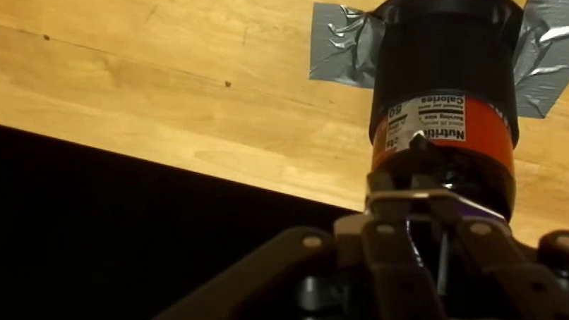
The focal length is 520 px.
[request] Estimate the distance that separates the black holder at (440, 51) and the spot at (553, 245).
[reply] 17.6 cm.
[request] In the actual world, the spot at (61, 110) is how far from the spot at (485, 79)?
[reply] 38.8 cm.
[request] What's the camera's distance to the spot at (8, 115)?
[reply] 52.3 cm.
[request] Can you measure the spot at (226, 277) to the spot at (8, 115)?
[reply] 49.5 cm.
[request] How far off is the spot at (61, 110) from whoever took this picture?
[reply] 49.4 cm.
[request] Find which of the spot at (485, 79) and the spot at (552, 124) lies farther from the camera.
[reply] The spot at (552, 124).
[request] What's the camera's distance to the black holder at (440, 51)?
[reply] 27.3 cm.
